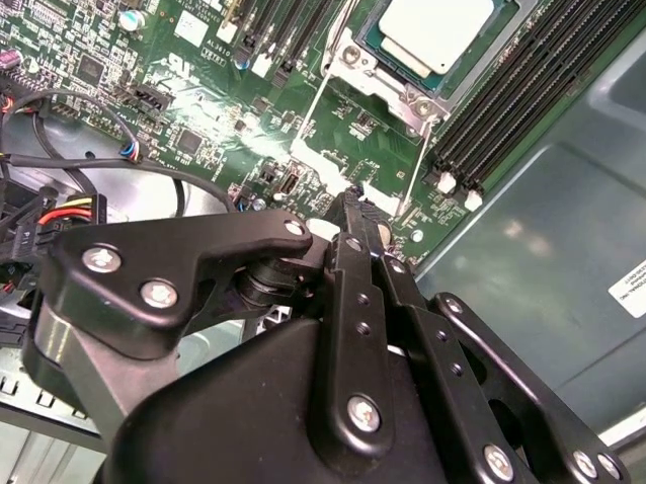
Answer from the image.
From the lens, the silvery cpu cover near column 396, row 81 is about 7.9 in away.
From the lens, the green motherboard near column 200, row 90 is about 8.2 in away.
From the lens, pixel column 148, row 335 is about 2.6 in away.
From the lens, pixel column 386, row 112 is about 8.5 in away.
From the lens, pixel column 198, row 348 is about 7.6 in away.
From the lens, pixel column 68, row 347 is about 2.7 in away.
